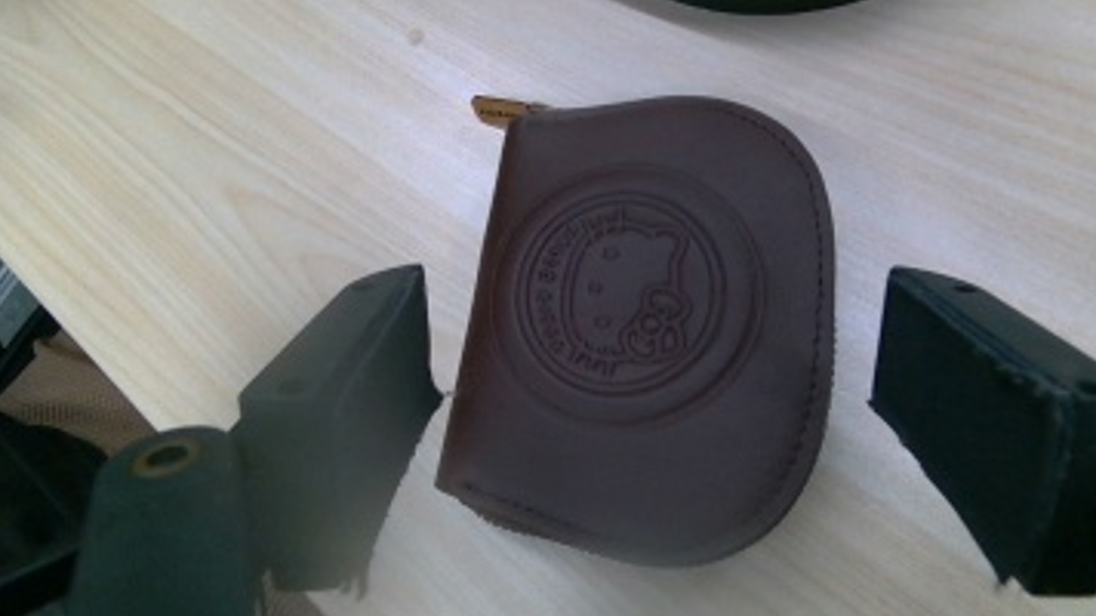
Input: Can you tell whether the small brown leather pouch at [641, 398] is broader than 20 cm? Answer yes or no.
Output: no
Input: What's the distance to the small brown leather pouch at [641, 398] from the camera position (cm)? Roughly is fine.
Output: About 15 cm.
